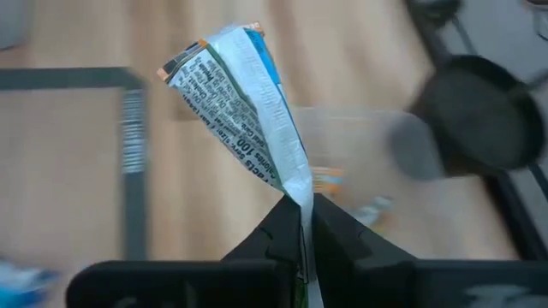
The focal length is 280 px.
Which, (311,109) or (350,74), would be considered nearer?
(311,109)

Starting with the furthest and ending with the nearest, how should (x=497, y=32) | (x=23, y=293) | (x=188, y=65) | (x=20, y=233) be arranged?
(x=497, y=32), (x=20, y=233), (x=23, y=293), (x=188, y=65)

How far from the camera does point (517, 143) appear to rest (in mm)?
255

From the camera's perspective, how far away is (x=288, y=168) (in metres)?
0.10

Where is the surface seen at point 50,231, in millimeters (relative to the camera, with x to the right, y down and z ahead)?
(-190, 65, 232)

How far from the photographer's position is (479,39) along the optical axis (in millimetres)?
440

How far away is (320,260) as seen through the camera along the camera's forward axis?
82 millimetres

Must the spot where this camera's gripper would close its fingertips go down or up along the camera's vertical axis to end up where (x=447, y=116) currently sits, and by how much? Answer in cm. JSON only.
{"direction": "up", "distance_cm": 5.3}

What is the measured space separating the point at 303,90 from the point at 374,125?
0.10 m

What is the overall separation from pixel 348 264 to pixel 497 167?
247 mm

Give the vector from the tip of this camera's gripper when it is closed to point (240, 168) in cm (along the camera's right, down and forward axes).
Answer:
(-4.6, -0.4, 17.8)

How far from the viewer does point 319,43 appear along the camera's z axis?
376mm

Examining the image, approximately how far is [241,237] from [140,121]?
0.511ft

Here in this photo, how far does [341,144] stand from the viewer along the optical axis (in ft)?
1.06

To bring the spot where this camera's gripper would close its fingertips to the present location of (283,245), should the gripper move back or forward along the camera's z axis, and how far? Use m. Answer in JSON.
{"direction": "back", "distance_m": 0.044}

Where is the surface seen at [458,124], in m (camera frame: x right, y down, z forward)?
(0.165, -0.028, 0.247)

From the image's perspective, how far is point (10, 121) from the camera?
0.26m

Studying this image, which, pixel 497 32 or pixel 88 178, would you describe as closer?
pixel 88 178

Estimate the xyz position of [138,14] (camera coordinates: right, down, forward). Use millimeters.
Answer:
(-165, -170, 332)

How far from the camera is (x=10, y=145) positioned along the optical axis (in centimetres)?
25.0

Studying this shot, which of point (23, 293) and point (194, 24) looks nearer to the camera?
point (23, 293)

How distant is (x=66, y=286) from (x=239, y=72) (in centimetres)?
24.2

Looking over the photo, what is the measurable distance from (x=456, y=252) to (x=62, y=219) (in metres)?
0.39

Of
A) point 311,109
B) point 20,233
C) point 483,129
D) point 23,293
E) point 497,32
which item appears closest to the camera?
point 23,293

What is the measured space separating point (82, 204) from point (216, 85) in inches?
8.87

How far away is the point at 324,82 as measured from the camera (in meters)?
0.35

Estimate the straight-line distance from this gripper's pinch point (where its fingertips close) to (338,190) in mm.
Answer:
202
